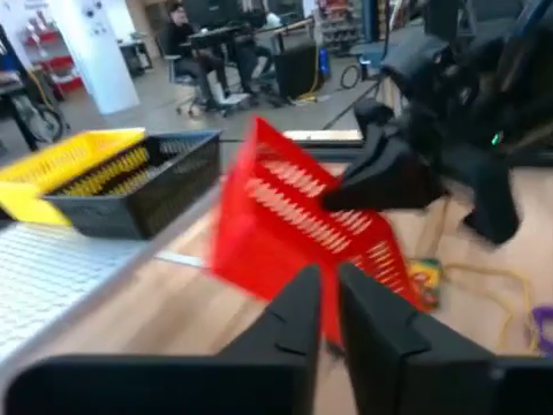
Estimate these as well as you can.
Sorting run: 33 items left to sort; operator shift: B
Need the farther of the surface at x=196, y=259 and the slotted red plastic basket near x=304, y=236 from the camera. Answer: the surface at x=196, y=259
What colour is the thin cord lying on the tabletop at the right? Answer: Yellow
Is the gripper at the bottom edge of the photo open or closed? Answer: It is nearly closed, with only a narrow gap between its fingers.
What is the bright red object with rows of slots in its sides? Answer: A plastic basket
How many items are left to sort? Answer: There are 33 items left to sort.
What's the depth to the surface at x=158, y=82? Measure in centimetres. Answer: 530.2 cm
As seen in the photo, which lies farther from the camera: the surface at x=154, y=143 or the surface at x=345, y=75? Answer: the surface at x=345, y=75
